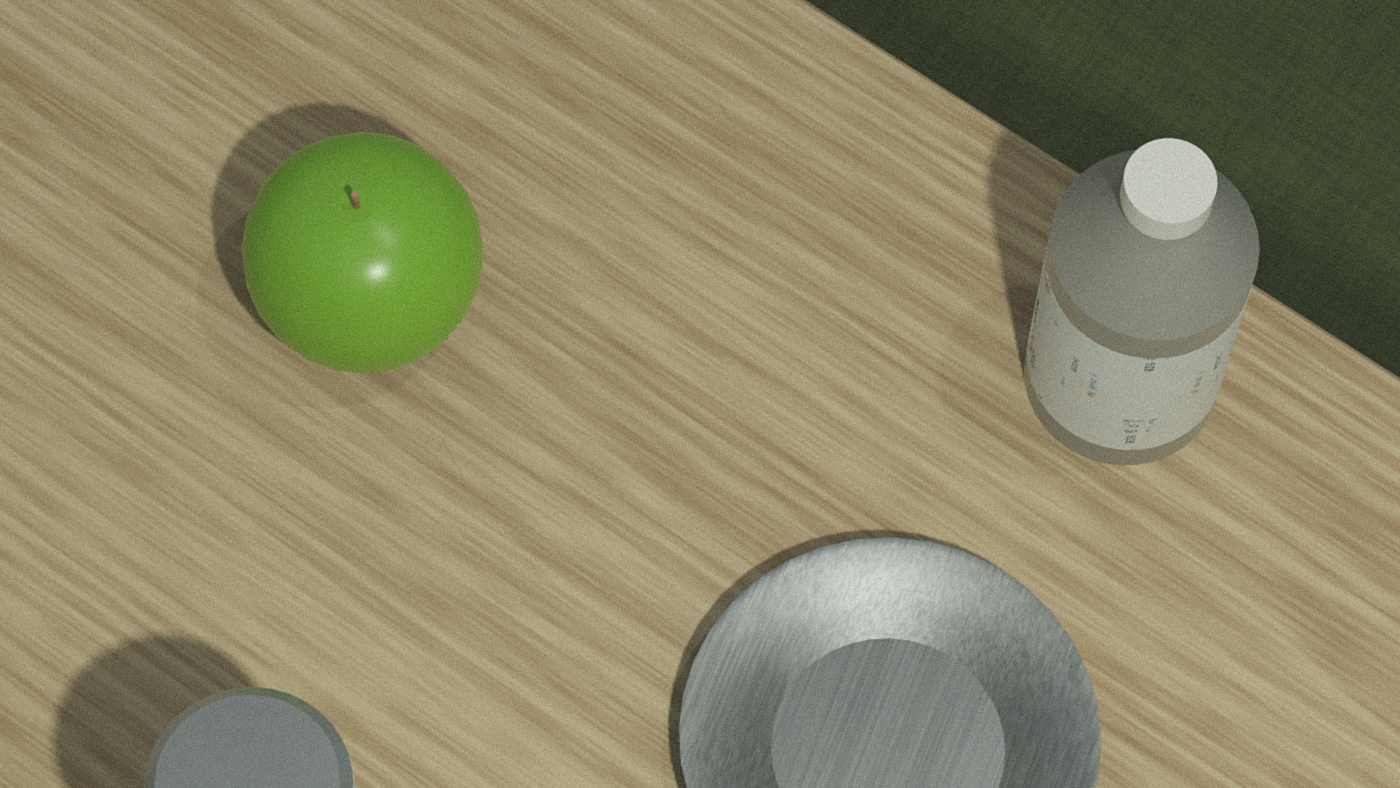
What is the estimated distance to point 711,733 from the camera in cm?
155.3

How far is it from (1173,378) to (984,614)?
10.7cm

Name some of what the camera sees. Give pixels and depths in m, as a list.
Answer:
- bottle (1139, 303): 1.497 m

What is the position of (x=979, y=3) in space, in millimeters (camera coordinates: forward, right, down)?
(2720, 166, -232)

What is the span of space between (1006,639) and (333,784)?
262 millimetres

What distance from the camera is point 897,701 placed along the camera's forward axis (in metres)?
1.57

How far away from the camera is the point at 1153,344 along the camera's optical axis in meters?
1.51

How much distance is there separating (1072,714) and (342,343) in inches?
10.99

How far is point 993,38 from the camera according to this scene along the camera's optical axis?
2711 millimetres

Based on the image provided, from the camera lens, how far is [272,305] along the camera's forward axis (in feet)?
5.15

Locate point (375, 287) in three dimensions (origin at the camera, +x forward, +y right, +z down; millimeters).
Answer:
(1555, -110, -36)

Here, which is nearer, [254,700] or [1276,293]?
[254,700]

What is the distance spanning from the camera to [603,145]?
1.65 metres

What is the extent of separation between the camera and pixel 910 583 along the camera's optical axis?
157.6cm

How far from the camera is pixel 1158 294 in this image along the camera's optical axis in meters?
1.49

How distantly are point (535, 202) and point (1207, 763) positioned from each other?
1.027ft

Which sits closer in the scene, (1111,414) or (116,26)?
(1111,414)

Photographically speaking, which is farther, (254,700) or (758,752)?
(758,752)
